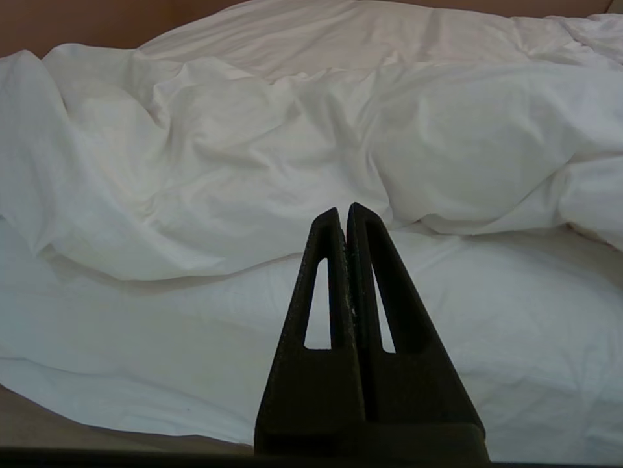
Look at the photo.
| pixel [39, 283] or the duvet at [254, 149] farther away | Pixel [39, 283]. |
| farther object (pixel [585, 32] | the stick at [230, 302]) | Not in view. |
